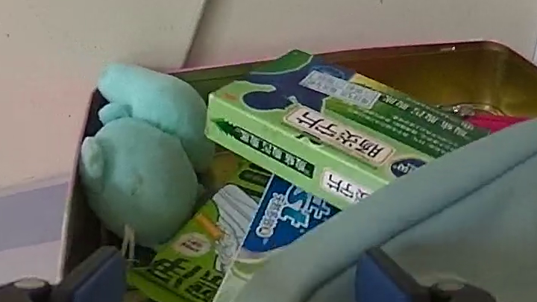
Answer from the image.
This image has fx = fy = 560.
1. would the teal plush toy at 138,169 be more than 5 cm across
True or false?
True
